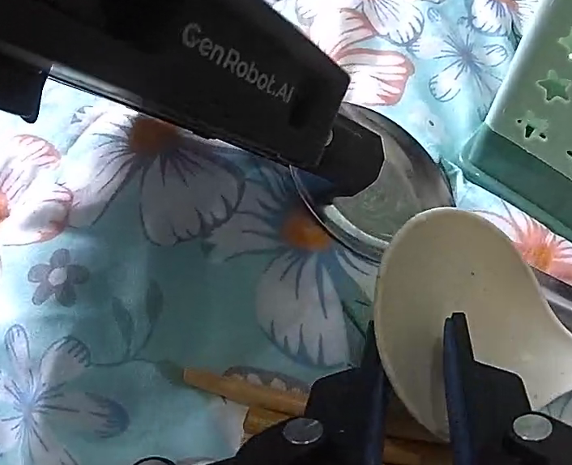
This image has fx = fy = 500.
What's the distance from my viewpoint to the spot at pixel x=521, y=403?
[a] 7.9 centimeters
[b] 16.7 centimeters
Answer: [a]
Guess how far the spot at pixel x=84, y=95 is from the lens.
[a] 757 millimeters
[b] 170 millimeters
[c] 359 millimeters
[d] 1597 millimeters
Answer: [b]
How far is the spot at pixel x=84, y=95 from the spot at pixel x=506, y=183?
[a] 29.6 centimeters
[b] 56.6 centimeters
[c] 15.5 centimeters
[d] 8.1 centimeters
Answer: [c]
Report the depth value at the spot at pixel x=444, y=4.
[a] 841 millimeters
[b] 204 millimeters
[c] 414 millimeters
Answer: [b]
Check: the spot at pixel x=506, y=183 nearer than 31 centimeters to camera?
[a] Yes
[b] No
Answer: [a]
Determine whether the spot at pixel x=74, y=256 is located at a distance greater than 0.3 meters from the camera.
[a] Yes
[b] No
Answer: [b]
